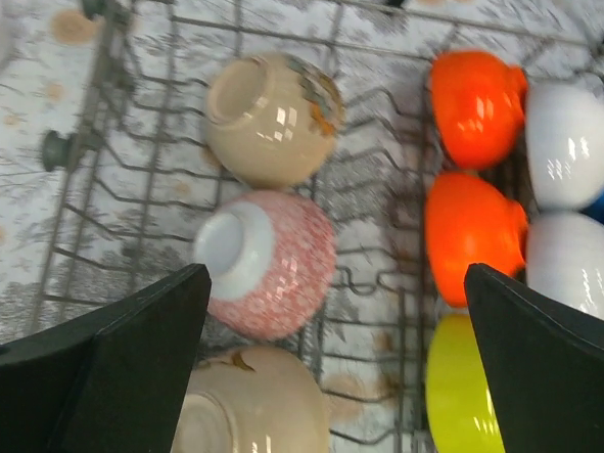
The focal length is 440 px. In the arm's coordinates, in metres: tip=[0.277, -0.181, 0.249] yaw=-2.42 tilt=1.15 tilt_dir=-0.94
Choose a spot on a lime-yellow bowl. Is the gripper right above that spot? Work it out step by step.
Lime-yellow bowl: at (463, 421)
Where the gripper would land: (298, 299)
Gap right in the picture ≈ 0.108 m
Gap up in the picture ≈ -0.078 m
Picture right, in the arm's axes = (cos(yaw), sin(yaw)) = (cos(-2.42), sin(-2.42)) = (-0.751, -0.661)
Picture up, in the arm's axes = (-sin(yaw), cos(yaw)) = (0.661, -0.751)
Move = gap right * picture right + gap up * picture up = 0.108 * (-0.751, -0.661) + (-0.078) * (0.661, -0.751) = (-0.133, -0.013) m
Goal = tip + move = (0.277, -0.181) + (-0.133, -0.013) = (0.144, -0.194) m
Length of the move = sqrt((-0.133)^2 + (-0.013)^2) = 0.134 m
Lined up (within 0.02 m)? 0.134 >= 0.02, so no
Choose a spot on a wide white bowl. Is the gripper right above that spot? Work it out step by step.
Wide white bowl: at (584, 264)
Where the gripper would land: (298, 299)
Gap right in the picture ≈ 0.205 m
Gap up in the picture ≈ 0.025 m
Picture right, in the arm's axes = (cos(yaw), sin(yaw)) = (cos(-2.42), sin(-2.42)) = (-0.751, -0.661)
Picture up, in the arm's axes = (-sin(yaw), cos(yaw)) = (0.661, -0.751)
Move = gap right * picture right + gap up * picture up = 0.205 * (-0.751, -0.661) + 0.025 * (0.661, -0.751) = (-0.137, -0.154) m
Goal = tip + move = (0.277, -0.181) + (-0.137, -0.154) = (0.140, -0.335) m
Length of the move = sqrt((-0.137)^2 + (-0.154)^2) = 0.206 m
Lined up (within 0.02 m)? 0.206 >= 0.02, so no
